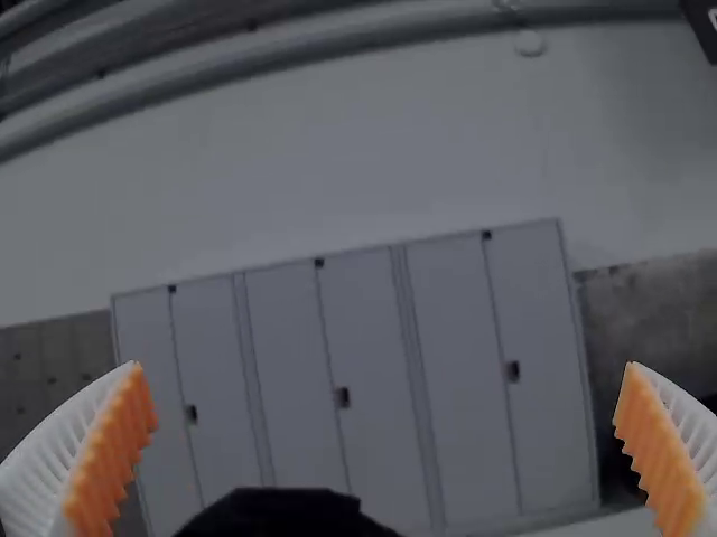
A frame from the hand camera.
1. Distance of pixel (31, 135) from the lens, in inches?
164.7 in
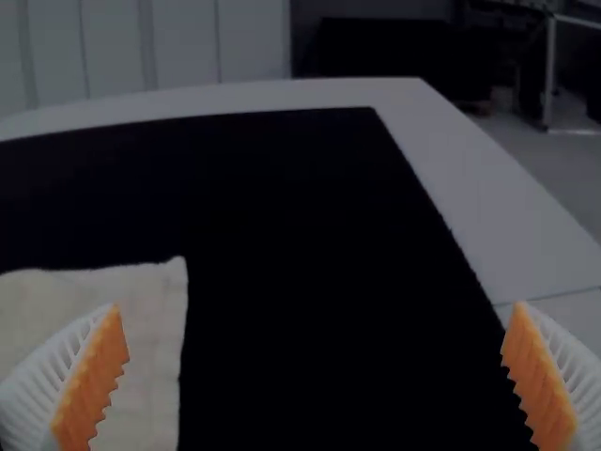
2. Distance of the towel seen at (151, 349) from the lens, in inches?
14.7 in
